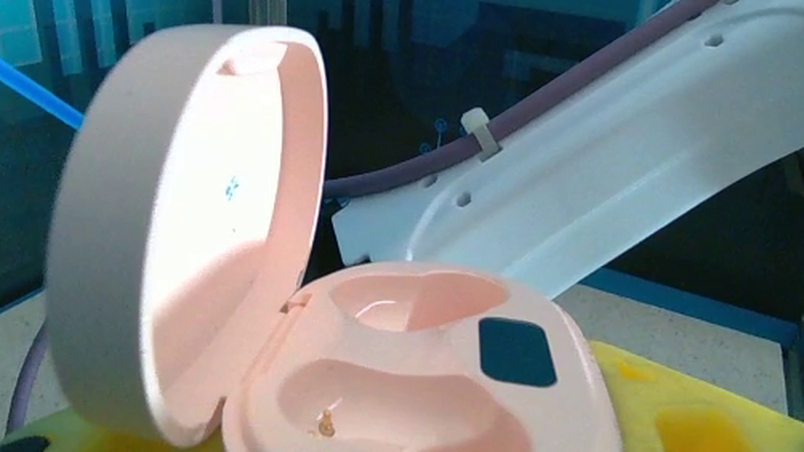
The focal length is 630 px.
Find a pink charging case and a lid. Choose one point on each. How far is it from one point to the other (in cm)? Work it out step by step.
Pink charging case: pixel (388, 398), depth: about 6.4 cm
Lid: pixel (188, 197), depth: about 7.1 cm
Gap in the image plane: about 3.1 cm
Depth gap = 7.1 - 6.4 = 0.7 cm
Total distance = sqrt(gap in the image plane^2 + depth gap^2) = sqrt(3.1^2 + 0.7^2) = 3.2 cm
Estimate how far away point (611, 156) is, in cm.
19.3
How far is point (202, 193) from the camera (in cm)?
7.4
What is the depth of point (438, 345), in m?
0.07
